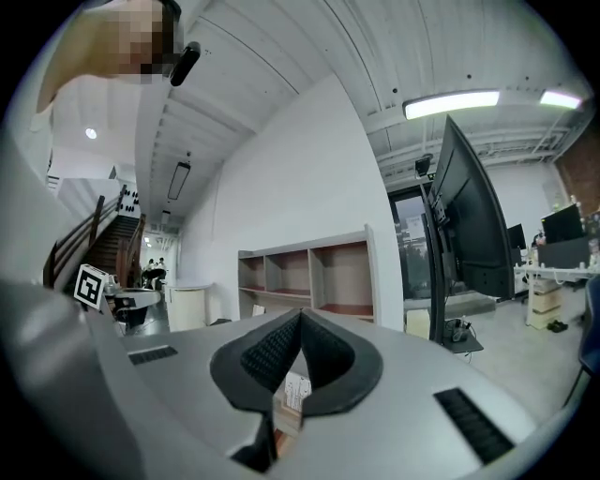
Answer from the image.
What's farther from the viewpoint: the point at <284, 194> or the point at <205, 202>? The point at <205, 202>
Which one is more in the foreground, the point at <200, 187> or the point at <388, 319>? The point at <388, 319>
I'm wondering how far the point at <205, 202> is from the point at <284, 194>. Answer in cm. 205.0 centimeters
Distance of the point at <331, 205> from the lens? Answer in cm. 72.6 centimeters
